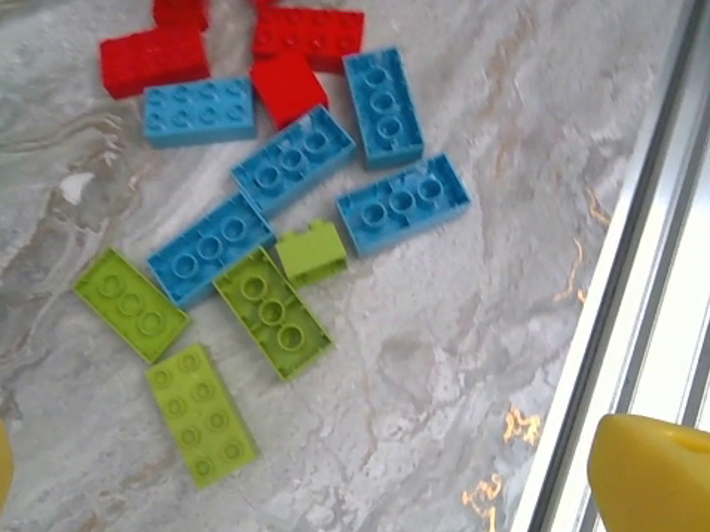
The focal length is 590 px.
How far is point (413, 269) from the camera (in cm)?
31.4
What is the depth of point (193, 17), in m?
0.353
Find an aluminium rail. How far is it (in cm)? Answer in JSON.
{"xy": [684, 259], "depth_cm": 30.0}
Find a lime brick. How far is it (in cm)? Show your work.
Location: (201, 412)
Opposite edges: (171, 355), (230, 472)
Size in the image = sqrt((230 - 171)^2 + (472 - 355)^2) = 131 px
True size ≈ 6.4 cm
Depth = focal length * true size / size in the image = 590 * 6.4 / 131 = 28.8 cm
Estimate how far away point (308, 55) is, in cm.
33.9
